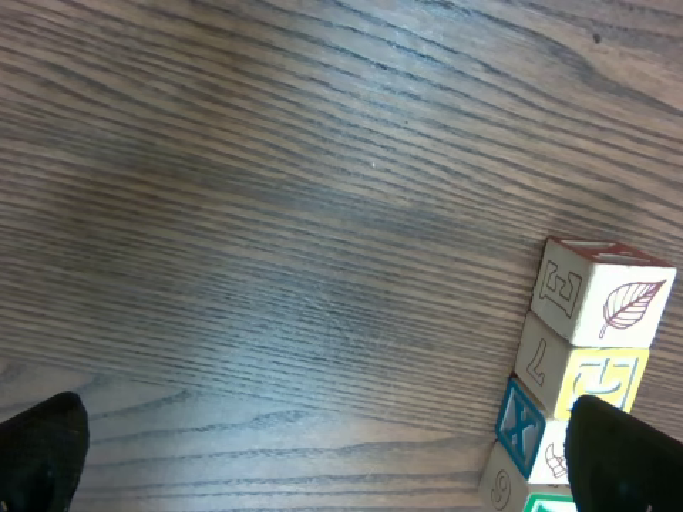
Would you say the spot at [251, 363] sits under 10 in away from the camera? yes
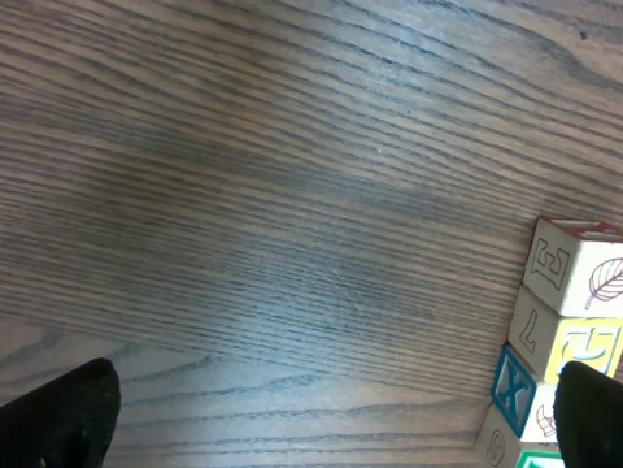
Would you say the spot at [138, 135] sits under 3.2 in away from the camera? no
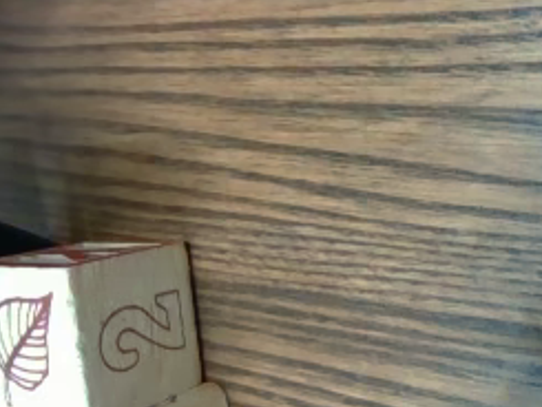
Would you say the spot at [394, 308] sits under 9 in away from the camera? yes
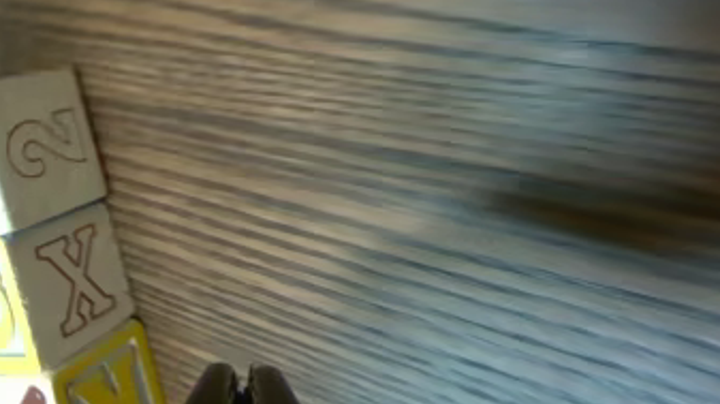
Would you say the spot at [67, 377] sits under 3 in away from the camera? no
